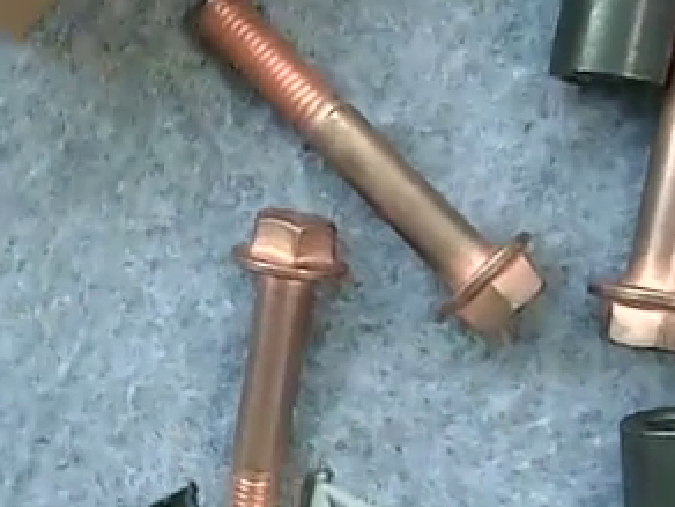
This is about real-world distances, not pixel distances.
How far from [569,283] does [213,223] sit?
6.3 centimetres

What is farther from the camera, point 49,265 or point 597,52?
point 49,265

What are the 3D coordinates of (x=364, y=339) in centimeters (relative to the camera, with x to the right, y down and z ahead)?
(0.5, 1.5, 18.6)

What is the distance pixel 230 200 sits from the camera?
0.189 metres

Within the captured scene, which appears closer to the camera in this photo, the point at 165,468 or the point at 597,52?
the point at 597,52

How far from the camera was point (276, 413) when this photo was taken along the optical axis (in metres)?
0.184

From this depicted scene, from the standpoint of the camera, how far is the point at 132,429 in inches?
7.64

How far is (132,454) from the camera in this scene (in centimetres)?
19.4

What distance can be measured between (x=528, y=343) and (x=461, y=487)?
28 mm

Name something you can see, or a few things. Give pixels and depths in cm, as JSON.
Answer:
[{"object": "bolt", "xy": [269, 392], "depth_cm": 18.4}]

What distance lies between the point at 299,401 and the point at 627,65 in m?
0.078

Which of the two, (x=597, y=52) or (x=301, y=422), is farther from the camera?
(x=301, y=422)

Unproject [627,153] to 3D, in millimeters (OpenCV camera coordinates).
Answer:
(47, -16, 179)

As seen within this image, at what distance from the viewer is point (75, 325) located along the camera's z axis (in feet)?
0.640

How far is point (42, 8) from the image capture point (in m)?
0.190

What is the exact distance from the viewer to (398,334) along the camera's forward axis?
0.185 meters

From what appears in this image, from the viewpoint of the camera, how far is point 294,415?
0.189 m

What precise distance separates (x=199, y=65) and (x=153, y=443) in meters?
0.070
